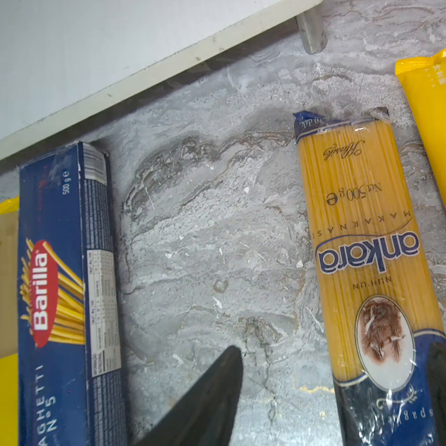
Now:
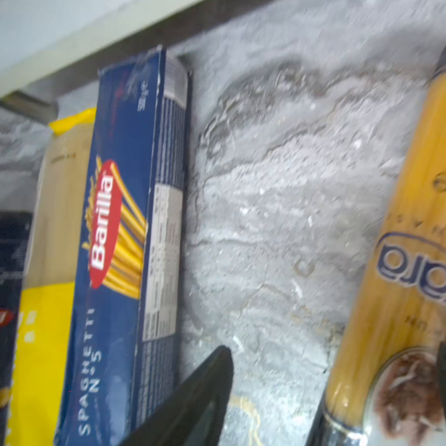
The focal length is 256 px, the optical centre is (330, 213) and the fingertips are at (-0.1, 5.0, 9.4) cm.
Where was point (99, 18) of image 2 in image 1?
[19, 130]
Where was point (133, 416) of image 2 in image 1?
[92, 437]
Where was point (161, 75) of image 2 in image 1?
[81, 162]
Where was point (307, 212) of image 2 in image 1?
[217, 245]
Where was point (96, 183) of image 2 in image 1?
[29, 261]
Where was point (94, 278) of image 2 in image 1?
[39, 339]
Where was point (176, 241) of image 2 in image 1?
[112, 293]
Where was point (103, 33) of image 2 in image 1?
[24, 140]
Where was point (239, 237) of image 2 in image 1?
[168, 276]
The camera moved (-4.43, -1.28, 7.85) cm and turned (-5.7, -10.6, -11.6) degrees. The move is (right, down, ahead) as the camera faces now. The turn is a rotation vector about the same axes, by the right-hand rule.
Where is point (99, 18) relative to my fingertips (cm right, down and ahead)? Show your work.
Same point in image 1: (19, 130)
Lens distortion: small, but non-square pixels can throw off triangulation
Depth ≈ 17.6 cm
Right of the camera ≈ -15.9 cm
Down from the camera ≈ -12.6 cm
From the fingertips = (right, down, depth) - fingertips = (-15.9, -12.6, 17.6) - (-0.1, 5.0, 9.4) = (-15.8, -17.6, 8.2) cm
Between the fingers? no
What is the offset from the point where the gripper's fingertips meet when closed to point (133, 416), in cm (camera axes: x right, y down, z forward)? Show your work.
Same point in image 1: (92, 437)
Lens distortion: small
Without the rotation = (92, 437) rotated by (5.7, 10.6, 11.6) degrees = (151, 333)
Disparity in y = 333 - 416 = -83 px
Pixels from centre = 333 - 213 = 120 px
Depth = (focal length × move down - pixels from centre × move ahead) / disparity = (256 × (-1.28) - 120 × 7.85) / (-83) = (-327.68 - 942) / (-83) = -1269.68 / (-83) = 15.3 cm
Right of the camera ≈ -11.8 cm
Down from the camera ≈ 11.5 cm
From the fingertips = (right, down, depth) - fingertips = (-11.8, 11.5, 15.3) - (-0.1, 5.0, 9.4) = (-11.7, 6.5, 5.9) cm
Between the fingers? no
